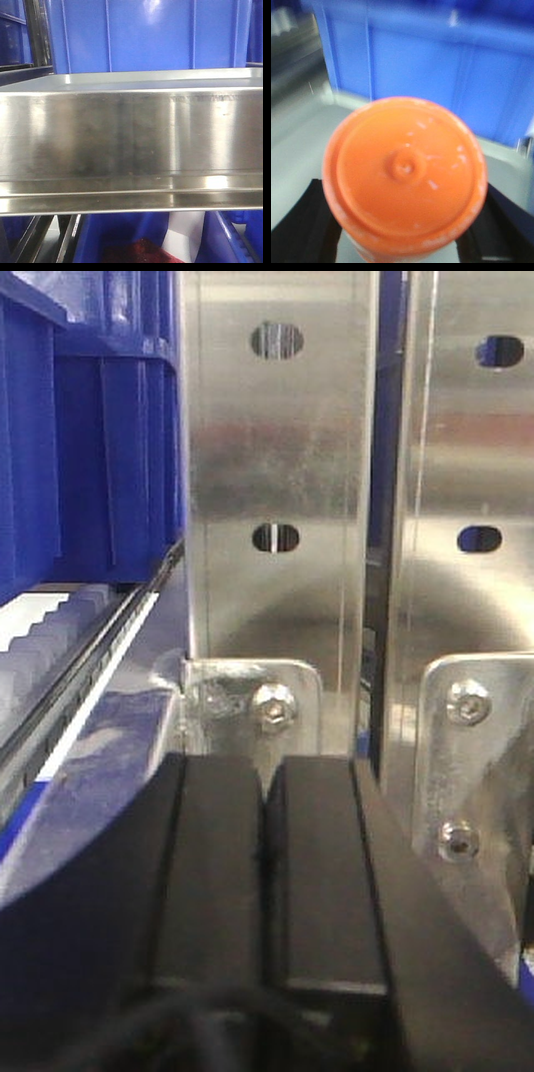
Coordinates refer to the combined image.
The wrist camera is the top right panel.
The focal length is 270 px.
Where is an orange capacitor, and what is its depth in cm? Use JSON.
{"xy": [403, 176], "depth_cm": 8.2}
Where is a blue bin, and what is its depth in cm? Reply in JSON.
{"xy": [447, 76], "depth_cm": 35.7}
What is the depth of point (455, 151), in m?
0.09
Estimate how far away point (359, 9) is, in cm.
34.6
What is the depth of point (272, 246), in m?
0.07
